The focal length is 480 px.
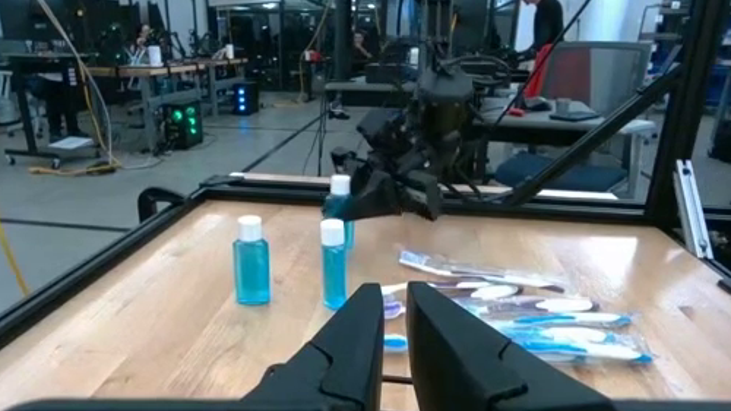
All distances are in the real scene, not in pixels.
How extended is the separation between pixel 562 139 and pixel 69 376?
1.24 meters

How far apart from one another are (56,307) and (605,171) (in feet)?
6.78

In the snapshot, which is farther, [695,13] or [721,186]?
[721,186]

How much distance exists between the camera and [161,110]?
4.85 meters

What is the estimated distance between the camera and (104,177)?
3.96 m

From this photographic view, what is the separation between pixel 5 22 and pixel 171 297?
4679mm

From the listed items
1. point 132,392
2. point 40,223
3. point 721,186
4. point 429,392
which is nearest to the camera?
point 429,392

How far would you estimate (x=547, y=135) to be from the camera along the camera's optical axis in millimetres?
1289

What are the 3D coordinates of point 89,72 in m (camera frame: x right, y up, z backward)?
(-2.562, 1.237, -4.299)

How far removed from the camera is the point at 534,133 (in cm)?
129.9

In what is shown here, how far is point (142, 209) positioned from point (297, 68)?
208.53 inches

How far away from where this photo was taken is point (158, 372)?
374 mm

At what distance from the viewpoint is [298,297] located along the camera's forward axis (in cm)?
49.5

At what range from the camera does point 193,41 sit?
522.7 cm

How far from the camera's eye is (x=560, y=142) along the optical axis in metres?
1.29

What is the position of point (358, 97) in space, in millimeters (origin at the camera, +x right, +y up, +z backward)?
(-21, 316, -1396)

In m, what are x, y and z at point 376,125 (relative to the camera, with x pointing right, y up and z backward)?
(0.012, 0.094, -0.558)

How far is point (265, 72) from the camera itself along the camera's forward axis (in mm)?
5719

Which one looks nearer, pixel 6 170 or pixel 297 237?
pixel 297 237

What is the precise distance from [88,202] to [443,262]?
11.434 ft

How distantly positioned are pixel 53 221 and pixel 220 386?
327.2 cm

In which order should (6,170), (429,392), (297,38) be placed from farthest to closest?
1. (297,38)
2. (6,170)
3. (429,392)
